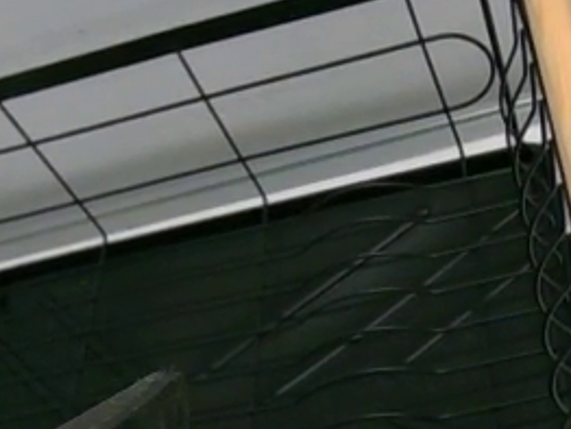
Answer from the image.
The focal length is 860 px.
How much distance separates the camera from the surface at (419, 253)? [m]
0.530
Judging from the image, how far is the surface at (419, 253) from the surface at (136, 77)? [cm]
27.8
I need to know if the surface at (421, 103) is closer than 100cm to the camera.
yes
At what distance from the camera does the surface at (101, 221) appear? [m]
0.670
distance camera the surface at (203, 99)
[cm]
66.1
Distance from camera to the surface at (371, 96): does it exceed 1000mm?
no
